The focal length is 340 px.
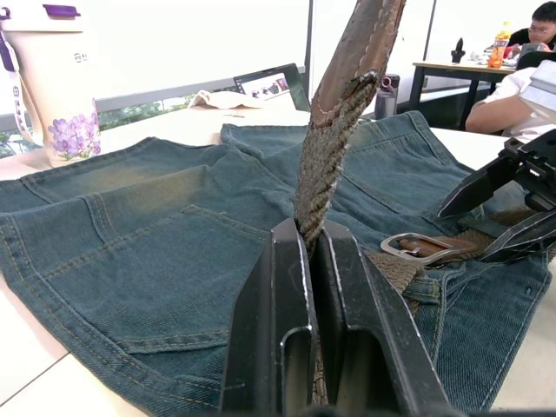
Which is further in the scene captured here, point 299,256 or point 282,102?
point 282,102

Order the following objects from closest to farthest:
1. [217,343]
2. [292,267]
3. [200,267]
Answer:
[292,267], [217,343], [200,267]

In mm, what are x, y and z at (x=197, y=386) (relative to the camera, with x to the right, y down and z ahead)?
(-39, 87, 167)

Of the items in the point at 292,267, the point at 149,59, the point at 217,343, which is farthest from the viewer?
the point at 149,59

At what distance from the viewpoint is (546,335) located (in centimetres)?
20.5

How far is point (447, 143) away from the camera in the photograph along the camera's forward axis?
547 millimetres

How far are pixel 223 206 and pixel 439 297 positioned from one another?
202 mm

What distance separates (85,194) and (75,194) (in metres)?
0.010

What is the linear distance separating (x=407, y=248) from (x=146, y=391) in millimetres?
190

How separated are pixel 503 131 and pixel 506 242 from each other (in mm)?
979

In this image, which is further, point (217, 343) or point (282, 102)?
point (282, 102)

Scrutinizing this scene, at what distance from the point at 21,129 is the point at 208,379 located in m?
0.387

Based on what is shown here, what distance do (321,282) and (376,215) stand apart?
0.251 meters

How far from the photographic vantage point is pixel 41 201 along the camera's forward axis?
33.6 centimetres

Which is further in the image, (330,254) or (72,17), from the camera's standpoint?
(72,17)

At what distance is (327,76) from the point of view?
0.281 feet

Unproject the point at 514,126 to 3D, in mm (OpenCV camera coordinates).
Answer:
(700, -244, 990)

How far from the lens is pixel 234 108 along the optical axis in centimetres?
75.8

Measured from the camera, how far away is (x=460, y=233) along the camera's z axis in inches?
11.05

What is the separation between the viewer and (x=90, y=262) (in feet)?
0.833

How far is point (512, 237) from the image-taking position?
0.242m

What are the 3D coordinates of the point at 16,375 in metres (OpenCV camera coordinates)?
(-0.136, 0.087, 0.177)

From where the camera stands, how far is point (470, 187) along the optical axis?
0.284 m
